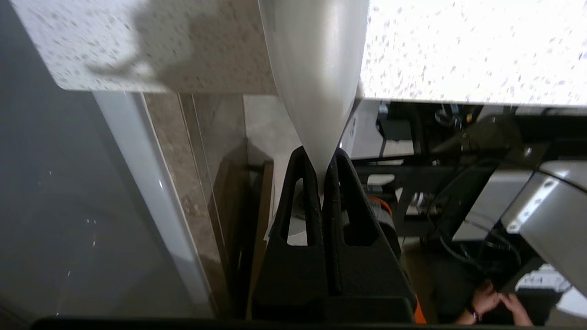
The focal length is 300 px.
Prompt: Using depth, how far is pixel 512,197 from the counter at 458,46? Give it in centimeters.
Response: 29.6 centimeters

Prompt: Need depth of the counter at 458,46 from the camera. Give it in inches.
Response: 7.8 inches

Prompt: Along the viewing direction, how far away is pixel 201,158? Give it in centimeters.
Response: 54.5 centimeters

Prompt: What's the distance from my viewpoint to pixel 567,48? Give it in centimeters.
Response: 20.3 centimeters

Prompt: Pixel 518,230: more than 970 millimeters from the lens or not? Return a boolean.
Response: false

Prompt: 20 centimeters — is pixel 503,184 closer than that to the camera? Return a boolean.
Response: false

